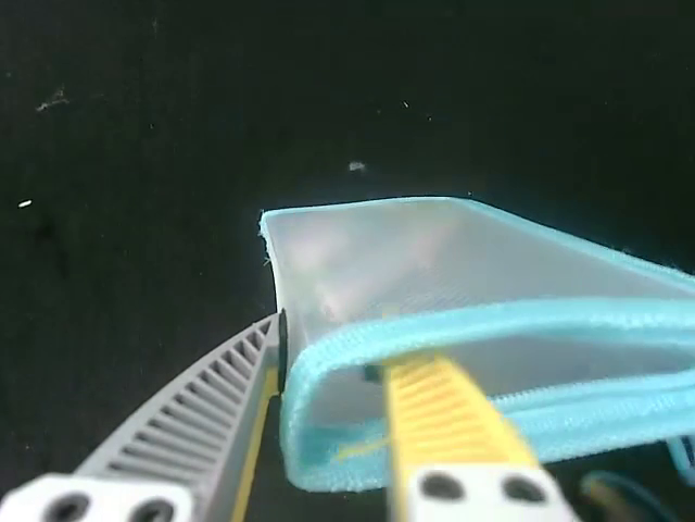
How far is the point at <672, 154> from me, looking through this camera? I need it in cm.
From where the picture was taken, the point at <672, 154> is about 33.4 cm away.
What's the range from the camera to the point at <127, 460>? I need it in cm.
From the viewpoint of this photo, the point at <127, 460> is 8.1 cm away.
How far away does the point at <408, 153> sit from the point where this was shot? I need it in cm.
The camera is separated from the point at <408, 153> by 34.7 cm.
